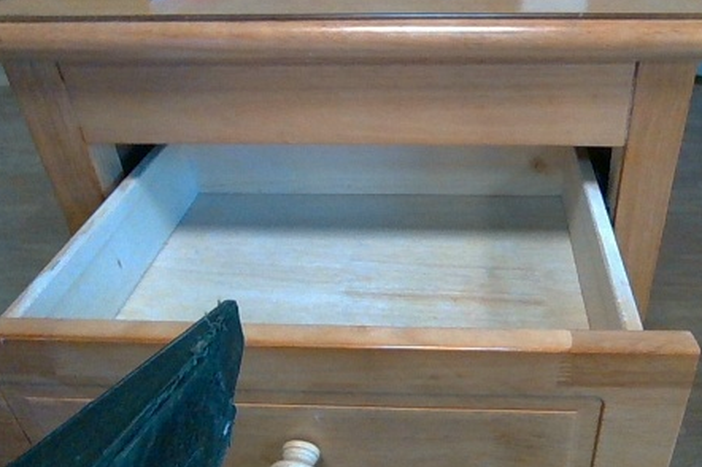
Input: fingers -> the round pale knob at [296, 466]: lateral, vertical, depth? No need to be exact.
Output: Left: 8 cm, down: 20 cm, forward: 12 cm
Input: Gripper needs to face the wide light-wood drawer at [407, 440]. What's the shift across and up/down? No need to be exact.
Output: Left: 2 cm, down: 20 cm
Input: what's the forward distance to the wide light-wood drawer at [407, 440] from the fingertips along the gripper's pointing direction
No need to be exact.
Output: 13 cm
